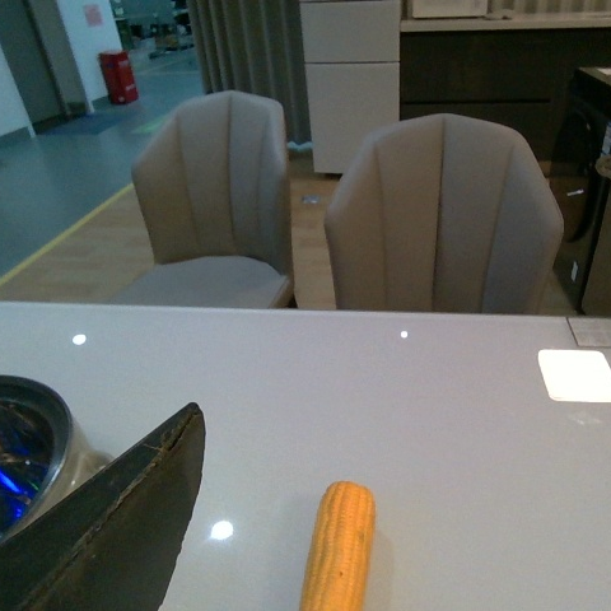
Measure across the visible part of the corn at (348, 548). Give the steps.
Physical size ≈ 4.8 cm
Edges: (311, 543), (370, 552)
Size in the image = √((370 - 311)² + (552 - 543)²) = 60 px
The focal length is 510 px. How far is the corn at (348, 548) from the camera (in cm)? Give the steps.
Depth = focal length × physical size / size in the image = 510 × 4.8 / 60 = 40.8 cm
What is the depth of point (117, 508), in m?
0.07
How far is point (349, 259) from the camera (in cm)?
102.2
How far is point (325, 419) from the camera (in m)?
0.60
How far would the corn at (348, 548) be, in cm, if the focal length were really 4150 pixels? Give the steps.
Depth = focal length × physical size / size in the image = 4150 × 4.8 / 60 = 332.0 cm
